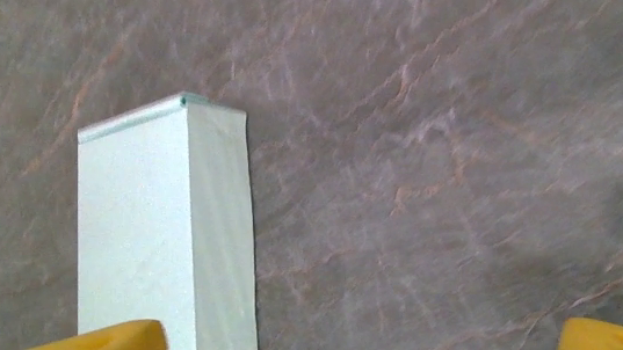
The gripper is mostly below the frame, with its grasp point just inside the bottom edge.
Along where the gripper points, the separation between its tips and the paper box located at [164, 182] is 13.9 cm.
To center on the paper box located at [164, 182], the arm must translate left.
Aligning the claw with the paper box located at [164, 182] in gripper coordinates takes 10.2 cm to the left and 3.6 cm down.
